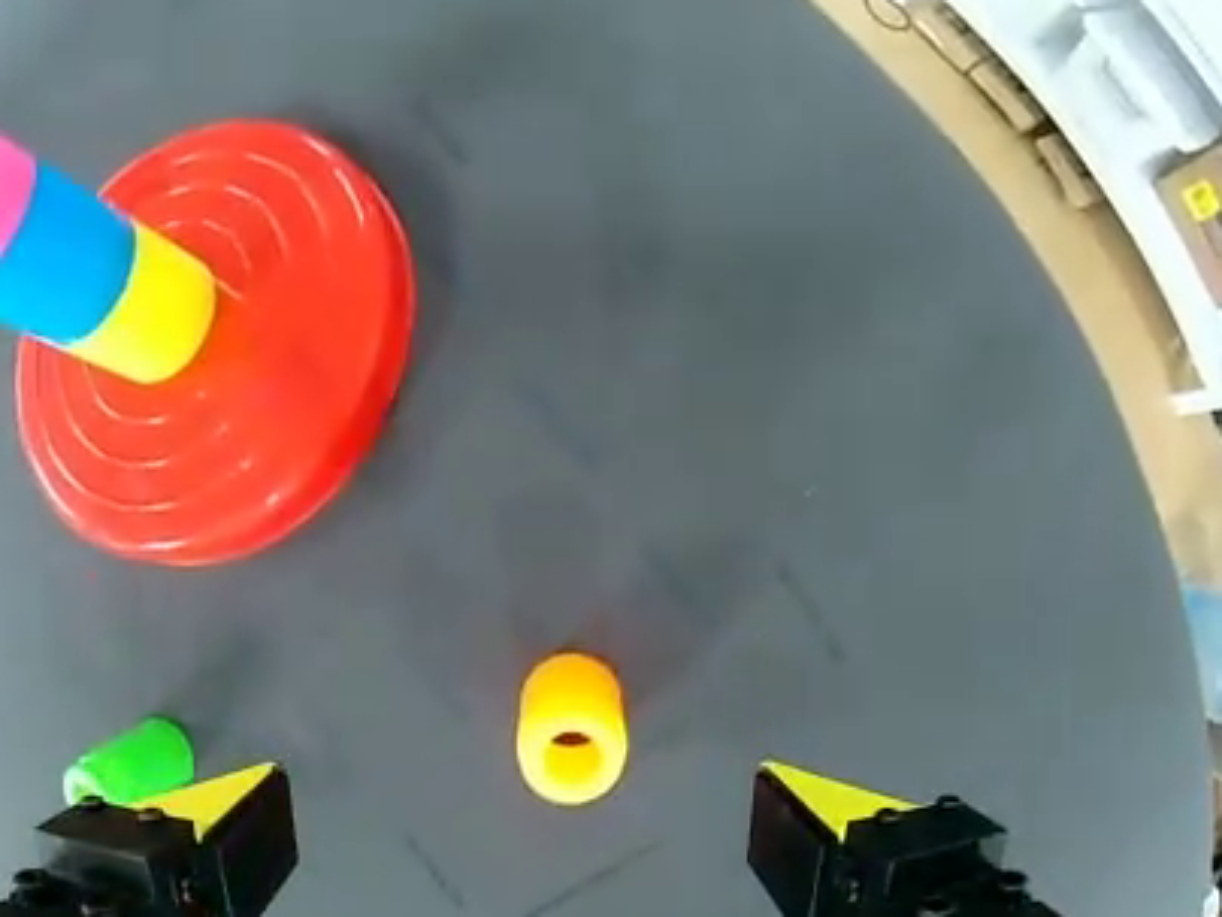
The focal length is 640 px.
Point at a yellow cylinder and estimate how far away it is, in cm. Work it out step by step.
Location: (570, 739)
Opposite edges: (518, 727), (624, 727)
Size in pixels = 624 − 518 = 106 px
True size ≈ 2.7 cm
Distance = focal length × true size / size in pixels = 640 × 2.7 / 106 = 16.3 cm
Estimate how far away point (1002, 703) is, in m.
0.193
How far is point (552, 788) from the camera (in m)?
0.153
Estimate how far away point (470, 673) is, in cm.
20.6
